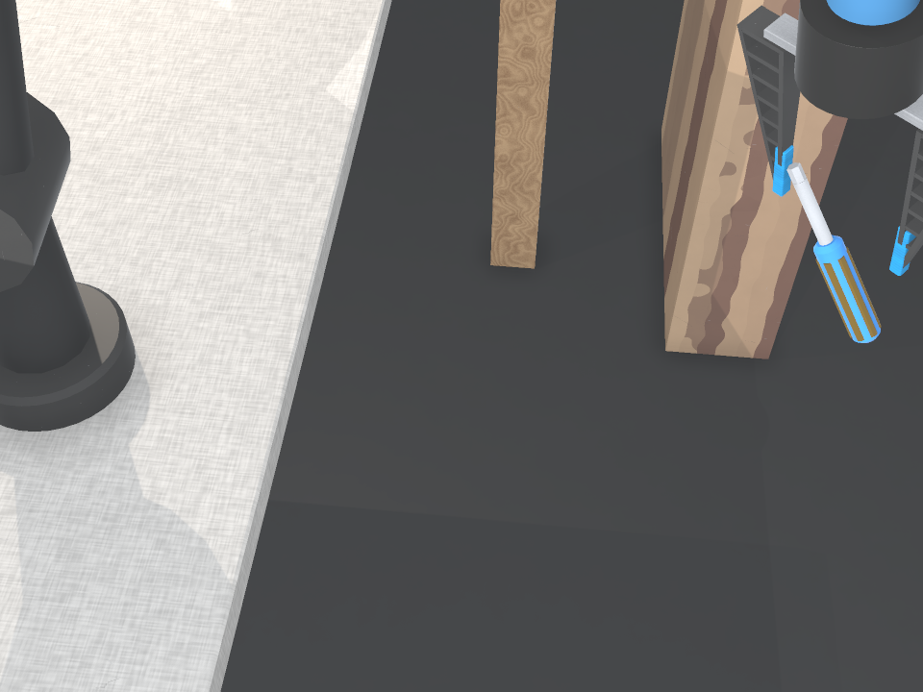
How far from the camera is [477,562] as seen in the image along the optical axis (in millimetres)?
1637

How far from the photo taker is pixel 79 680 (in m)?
0.634

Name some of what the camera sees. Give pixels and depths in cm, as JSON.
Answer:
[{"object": "screwdriver", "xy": [837, 267], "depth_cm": 68.8}]

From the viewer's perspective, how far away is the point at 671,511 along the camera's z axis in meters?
1.694

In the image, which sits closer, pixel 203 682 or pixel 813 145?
pixel 203 682

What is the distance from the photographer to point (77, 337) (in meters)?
0.733

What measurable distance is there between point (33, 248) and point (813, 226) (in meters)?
0.447

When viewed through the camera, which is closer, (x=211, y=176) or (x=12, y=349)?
(x=12, y=349)

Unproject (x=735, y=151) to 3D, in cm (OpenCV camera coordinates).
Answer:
(37.4, -26.5, 156.2)

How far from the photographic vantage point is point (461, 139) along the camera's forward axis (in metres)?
2.242

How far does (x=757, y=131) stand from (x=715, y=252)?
230 mm

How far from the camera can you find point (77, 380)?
0.727m

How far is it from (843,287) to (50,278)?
47.8 cm

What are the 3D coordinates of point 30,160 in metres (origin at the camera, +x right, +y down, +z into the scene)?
(-0.238, -0.102, 0.634)

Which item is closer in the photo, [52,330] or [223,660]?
[223,660]

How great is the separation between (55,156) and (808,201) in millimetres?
438

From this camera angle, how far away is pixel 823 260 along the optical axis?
2.260 ft

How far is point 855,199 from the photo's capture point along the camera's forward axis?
2.138m
